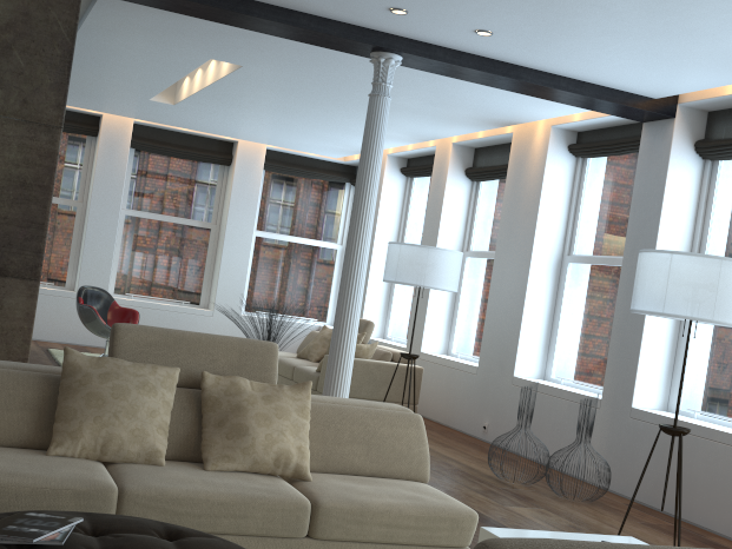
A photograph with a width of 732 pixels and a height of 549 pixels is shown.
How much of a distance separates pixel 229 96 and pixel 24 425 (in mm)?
6727

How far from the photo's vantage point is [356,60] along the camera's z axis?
8099 millimetres

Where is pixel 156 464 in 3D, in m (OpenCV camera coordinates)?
(-0.88, 0.80, 4.35)

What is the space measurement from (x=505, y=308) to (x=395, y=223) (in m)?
3.67

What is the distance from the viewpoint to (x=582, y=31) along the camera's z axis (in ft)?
20.9

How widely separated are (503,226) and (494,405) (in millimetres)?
1740

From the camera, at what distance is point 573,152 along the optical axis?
9681 mm

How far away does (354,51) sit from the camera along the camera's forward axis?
7.33 meters

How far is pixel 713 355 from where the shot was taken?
7710mm

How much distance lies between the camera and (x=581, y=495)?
25.2 ft

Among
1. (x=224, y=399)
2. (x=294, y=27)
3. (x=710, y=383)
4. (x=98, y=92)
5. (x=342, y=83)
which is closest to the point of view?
(x=224, y=399)

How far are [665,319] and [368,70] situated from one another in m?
3.03

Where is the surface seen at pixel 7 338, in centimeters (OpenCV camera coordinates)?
(-231, 41, 668)

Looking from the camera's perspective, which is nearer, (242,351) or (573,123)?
(242,351)

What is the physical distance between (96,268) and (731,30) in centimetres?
947

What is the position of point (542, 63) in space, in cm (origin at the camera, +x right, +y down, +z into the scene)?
(122, -147, 732)

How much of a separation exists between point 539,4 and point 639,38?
0.78 metres

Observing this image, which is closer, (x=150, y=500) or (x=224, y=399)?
(x=150, y=500)

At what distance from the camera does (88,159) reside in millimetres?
13753

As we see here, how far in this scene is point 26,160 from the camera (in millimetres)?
6685

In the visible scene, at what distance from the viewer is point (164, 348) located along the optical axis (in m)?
4.71

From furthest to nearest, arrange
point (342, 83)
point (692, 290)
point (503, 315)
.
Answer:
point (503, 315) → point (342, 83) → point (692, 290)

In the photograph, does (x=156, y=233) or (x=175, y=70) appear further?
(x=156, y=233)
